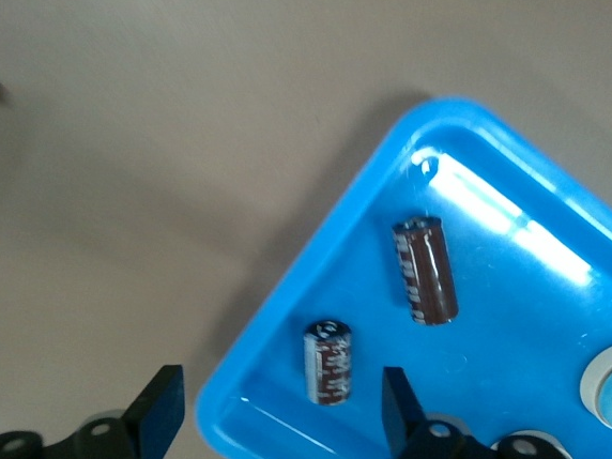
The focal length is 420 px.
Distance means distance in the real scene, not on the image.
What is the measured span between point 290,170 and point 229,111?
1.96 inches

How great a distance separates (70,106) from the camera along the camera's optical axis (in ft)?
0.81

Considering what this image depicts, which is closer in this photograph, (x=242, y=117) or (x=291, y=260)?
(x=242, y=117)

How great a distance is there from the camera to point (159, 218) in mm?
261

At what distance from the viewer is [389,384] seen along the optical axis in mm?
139

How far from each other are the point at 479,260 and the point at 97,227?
245 millimetres

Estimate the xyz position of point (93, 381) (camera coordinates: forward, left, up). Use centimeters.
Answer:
(28.8, 14.9, -10.7)

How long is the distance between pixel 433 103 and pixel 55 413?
32.6cm

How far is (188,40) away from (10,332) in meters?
0.23

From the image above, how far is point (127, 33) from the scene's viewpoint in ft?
0.78

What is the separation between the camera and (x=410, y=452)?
97mm

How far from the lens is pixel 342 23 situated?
236mm

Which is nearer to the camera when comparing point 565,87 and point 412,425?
point 412,425

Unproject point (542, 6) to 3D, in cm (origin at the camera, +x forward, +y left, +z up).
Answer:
(23.4, -13.4, 12.5)

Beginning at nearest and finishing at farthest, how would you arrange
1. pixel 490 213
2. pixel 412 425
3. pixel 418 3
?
pixel 412 425 → pixel 418 3 → pixel 490 213

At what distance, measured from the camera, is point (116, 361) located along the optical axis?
0.28 meters

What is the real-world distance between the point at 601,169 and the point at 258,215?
0.21m

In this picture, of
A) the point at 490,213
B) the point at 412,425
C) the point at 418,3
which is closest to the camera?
the point at 412,425

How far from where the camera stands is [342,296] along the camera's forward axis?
27.2 centimetres

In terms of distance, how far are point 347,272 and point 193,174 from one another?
114 millimetres

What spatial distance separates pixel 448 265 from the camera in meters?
0.24

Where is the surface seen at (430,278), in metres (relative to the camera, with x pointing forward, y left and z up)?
(0.239, -0.072, -0.029)

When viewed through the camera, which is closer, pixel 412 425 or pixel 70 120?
pixel 412 425
